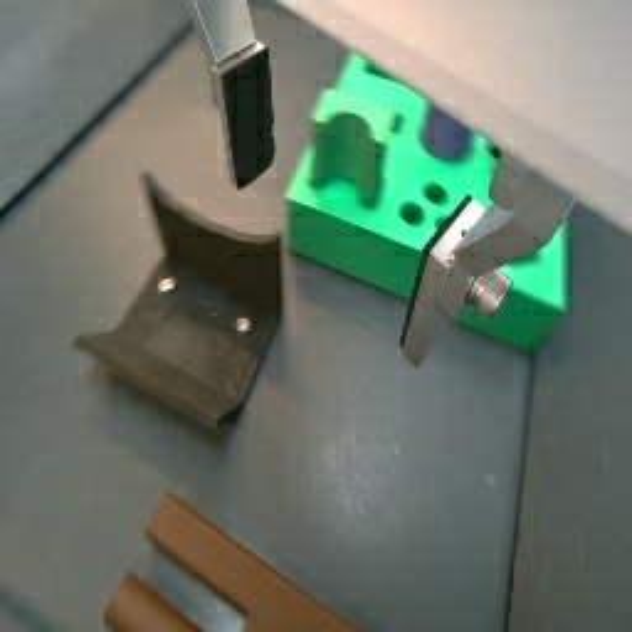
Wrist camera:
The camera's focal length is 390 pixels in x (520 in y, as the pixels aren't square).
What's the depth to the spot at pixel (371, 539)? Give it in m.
About 0.261 m from the camera.
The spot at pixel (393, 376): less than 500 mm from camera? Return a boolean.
True
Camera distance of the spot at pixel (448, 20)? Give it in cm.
That's 6.7 cm.
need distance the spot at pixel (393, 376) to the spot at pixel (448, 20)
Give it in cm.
I get 26.4 cm.
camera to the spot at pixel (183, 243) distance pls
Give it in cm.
The spot at pixel (183, 243) sits about 32.9 cm away.
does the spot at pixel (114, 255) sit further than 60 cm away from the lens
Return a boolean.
False
